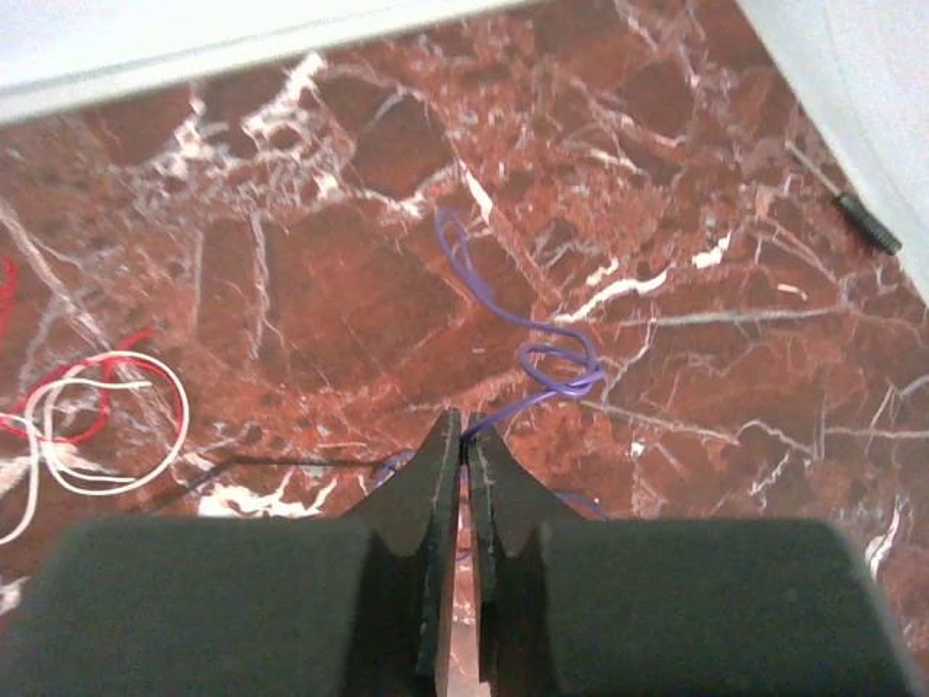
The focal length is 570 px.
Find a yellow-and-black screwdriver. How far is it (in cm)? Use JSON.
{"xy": [849, 204], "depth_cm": 53.0}
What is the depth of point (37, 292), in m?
0.35
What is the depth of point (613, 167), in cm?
48.6
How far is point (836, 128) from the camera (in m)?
0.57
